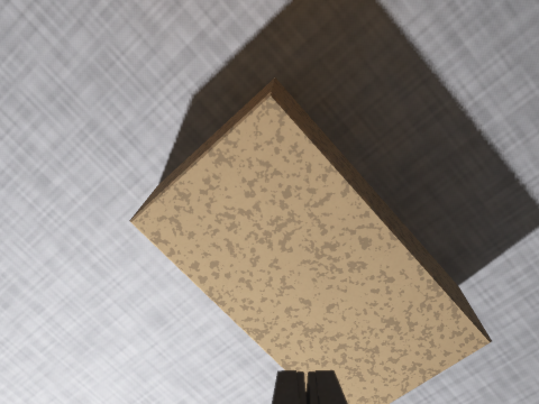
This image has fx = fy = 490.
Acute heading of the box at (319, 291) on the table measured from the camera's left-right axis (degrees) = 48
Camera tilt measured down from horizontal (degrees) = 69
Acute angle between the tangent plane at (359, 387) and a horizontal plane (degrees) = 0
